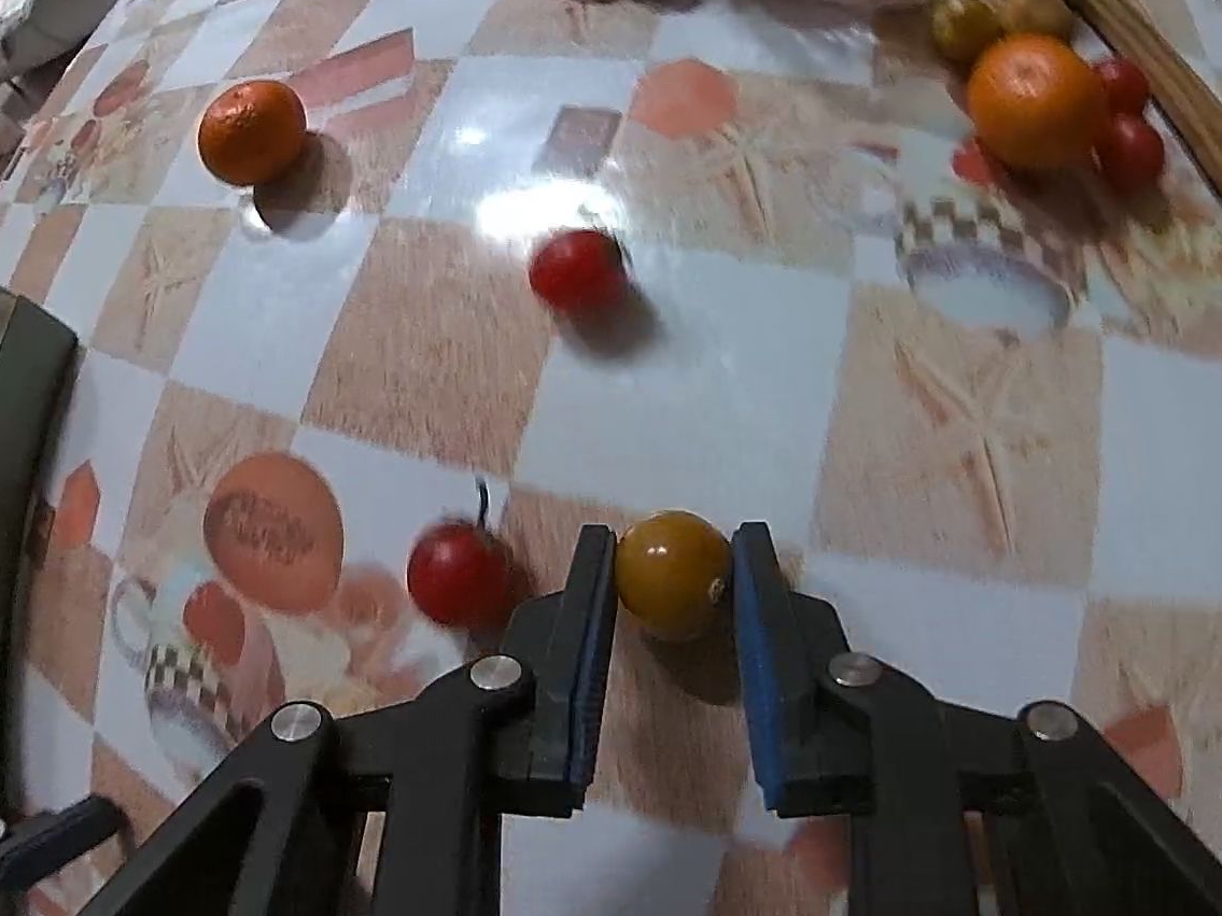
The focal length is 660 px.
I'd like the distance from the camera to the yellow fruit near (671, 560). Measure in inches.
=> Around 4.2 in.
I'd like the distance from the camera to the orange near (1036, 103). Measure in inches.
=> Around 5.2 in.
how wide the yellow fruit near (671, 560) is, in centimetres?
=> Around 1.9 cm.
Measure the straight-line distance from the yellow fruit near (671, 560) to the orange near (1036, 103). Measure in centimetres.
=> Around 13.3 cm.
